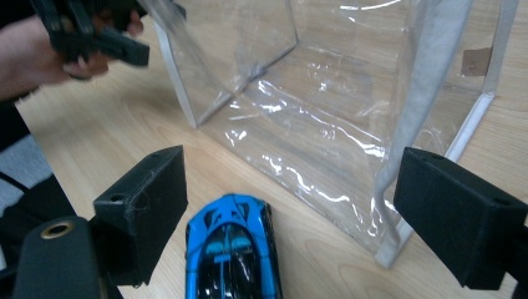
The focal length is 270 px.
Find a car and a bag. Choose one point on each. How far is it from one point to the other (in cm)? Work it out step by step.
Car: at (233, 256), depth ≈ 18.3 cm
Bag: at (324, 112), depth ≈ 29.4 cm
Difference in the image plane ≈ 14.2 cm
Depth difference = 29.4 - 18.3 = 11.1 cm
Total distance = √(difference in the image plane² + depth difference²) = √(14.2² + 11.1²) = 18.0 cm
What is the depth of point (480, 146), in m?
0.229
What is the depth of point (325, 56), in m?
0.359
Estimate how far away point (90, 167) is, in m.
0.321
